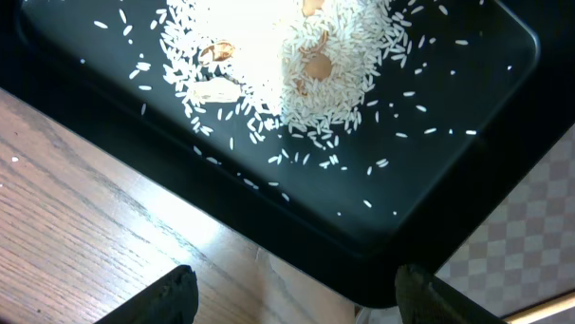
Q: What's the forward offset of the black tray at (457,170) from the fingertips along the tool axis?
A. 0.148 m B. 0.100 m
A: B
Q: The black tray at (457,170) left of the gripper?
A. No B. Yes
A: A
